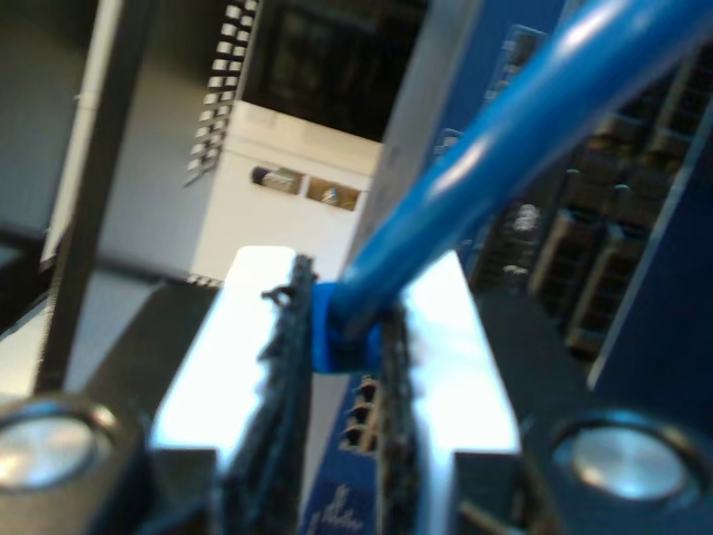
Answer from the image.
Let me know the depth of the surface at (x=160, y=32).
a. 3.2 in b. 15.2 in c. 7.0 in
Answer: b. 15.2 in
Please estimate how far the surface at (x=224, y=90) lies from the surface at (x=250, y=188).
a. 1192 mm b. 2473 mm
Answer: b. 2473 mm
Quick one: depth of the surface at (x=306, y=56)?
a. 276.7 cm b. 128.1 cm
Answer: a. 276.7 cm
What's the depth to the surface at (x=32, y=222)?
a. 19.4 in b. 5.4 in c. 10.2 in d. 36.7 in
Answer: d. 36.7 in
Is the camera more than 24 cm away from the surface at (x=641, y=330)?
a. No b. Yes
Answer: b. Yes
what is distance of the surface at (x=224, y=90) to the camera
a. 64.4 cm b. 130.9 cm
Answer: a. 64.4 cm
